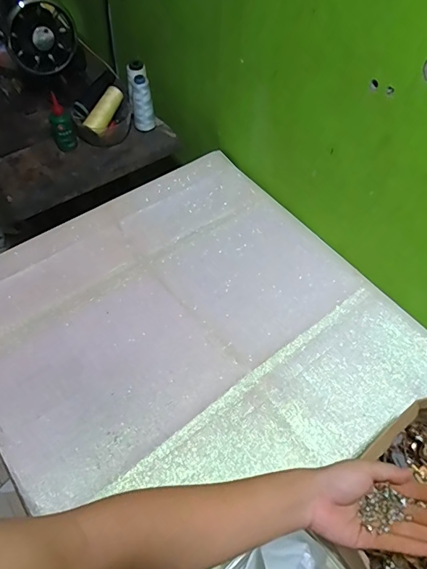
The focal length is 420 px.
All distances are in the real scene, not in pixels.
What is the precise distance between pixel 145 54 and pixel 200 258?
0.591 meters

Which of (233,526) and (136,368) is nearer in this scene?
(233,526)

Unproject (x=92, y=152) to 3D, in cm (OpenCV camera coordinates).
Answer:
(-26.0, -28.3, 89.1)

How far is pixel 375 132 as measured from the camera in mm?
570

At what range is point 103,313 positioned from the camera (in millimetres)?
670

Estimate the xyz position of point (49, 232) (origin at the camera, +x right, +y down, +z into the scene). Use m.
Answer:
(-0.297, -0.095, 0.752)

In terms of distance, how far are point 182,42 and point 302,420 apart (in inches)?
31.47

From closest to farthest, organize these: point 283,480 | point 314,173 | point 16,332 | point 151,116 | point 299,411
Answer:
point 283,480, point 299,411, point 16,332, point 314,173, point 151,116

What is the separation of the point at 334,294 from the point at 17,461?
0.529 meters

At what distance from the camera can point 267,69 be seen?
0.691 metres

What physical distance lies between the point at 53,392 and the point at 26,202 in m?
0.401

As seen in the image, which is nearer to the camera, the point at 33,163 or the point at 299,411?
the point at 299,411

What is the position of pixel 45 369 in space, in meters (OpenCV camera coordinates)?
(-0.248, 0.126, 0.616)

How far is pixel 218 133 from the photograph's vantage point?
898 millimetres

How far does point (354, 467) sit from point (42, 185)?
74.9cm

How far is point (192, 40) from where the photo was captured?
856mm

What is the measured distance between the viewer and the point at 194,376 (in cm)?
61.2

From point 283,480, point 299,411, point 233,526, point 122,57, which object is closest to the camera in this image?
point 233,526

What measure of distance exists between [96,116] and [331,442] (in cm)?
78.2

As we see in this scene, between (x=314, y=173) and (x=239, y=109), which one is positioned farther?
(x=239, y=109)

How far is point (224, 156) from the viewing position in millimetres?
901

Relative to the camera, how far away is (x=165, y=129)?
3.145ft

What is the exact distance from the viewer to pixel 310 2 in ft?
1.827
